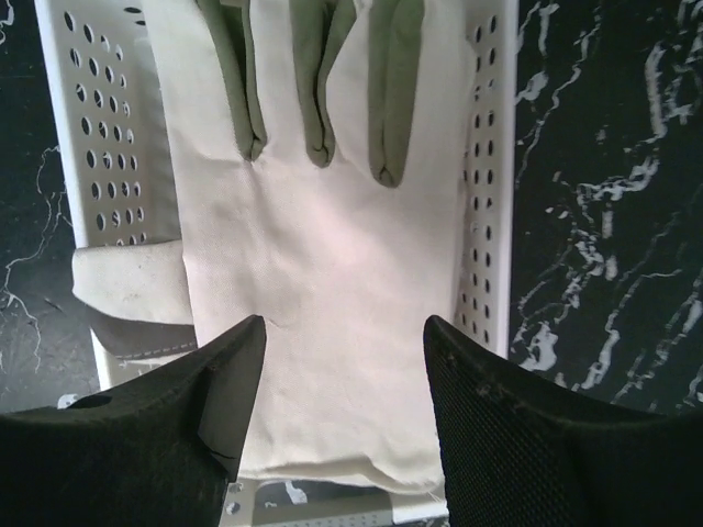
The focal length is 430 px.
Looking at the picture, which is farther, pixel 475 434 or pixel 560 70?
pixel 560 70

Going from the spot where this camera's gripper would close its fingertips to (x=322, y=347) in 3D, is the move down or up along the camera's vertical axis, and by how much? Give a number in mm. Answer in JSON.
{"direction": "down", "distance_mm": 23}

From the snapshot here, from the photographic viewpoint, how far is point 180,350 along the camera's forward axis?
0.21m

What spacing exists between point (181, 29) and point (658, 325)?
0.39 m

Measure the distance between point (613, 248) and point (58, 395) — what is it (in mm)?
413

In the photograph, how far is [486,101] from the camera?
22.4 centimetres

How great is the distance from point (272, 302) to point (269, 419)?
68 millimetres

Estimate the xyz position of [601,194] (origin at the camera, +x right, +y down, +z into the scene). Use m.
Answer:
(0.182, -0.054, 0.313)

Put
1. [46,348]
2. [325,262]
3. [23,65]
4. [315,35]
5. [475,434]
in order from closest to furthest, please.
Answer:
[475,434] → [315,35] → [325,262] → [23,65] → [46,348]

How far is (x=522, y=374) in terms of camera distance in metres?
0.09

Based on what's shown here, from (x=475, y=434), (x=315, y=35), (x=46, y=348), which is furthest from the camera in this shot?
(x=46, y=348)

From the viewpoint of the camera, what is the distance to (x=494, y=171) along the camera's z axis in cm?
22.0

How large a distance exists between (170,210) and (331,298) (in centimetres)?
12.0

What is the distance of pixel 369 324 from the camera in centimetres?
23.3

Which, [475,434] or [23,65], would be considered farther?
[23,65]

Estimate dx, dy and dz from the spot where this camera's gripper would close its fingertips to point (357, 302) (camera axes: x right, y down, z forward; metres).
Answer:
(0.005, -0.001, 0.079)

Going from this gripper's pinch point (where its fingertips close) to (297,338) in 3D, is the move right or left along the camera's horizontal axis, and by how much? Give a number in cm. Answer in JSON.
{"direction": "left", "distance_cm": 2.6}

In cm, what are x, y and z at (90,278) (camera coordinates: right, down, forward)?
(-11.0, 0.4, 17.9)

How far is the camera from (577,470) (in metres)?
0.05

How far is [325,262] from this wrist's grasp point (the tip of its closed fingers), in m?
0.07

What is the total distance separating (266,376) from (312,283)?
5.6 centimetres

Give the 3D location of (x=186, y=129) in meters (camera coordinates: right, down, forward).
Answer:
(-0.075, -0.063, 0.193)

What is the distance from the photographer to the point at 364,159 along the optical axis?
205mm

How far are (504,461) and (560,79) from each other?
296 millimetres

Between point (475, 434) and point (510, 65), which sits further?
point (510, 65)

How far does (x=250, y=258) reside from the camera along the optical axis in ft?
0.68

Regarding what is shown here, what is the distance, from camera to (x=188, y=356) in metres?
0.10
